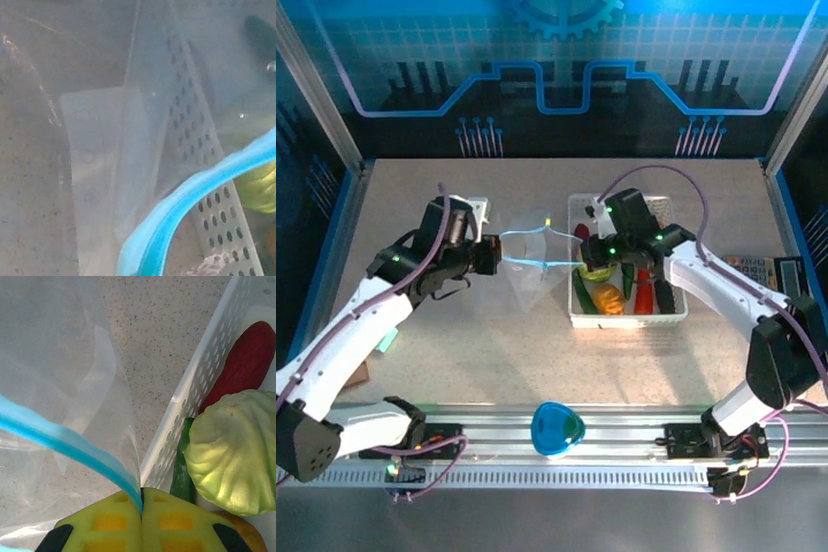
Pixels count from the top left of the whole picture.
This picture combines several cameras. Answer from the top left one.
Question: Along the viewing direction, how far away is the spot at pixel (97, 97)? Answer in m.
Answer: approx. 0.378 meters

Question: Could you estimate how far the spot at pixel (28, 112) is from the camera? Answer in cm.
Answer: approx. 35.2 centimeters

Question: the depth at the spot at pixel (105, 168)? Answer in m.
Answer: approx. 0.354 meters

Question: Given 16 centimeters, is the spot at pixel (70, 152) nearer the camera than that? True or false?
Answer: false

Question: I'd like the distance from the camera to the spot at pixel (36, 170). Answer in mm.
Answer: approx. 335 millimeters

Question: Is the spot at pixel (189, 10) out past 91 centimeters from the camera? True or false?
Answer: false

